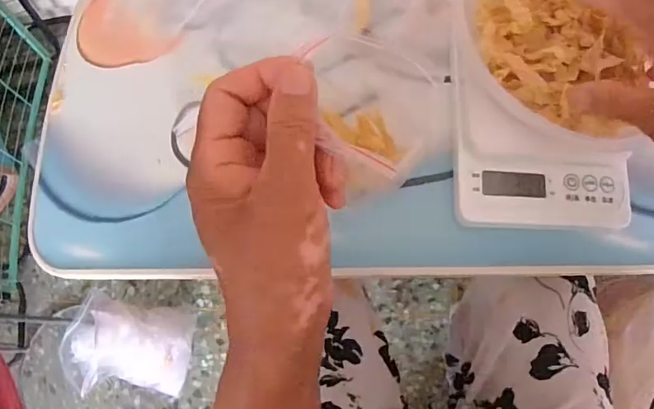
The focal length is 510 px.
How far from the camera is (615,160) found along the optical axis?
34.0 centimetres

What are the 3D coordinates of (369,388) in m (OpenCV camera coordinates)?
(0.034, 0.158, 0.418)

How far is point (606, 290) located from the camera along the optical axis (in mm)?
496

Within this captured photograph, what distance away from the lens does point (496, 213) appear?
13.10 inches

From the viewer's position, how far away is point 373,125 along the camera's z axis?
316 mm

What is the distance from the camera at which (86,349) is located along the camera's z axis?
0.67 metres

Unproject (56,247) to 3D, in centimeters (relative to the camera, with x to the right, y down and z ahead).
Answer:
(-21.7, 2.8, 36.1)

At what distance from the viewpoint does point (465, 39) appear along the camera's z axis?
0.36 meters

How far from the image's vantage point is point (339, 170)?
0.24m

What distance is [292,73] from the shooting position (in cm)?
23.4

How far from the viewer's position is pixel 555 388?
0.39 metres
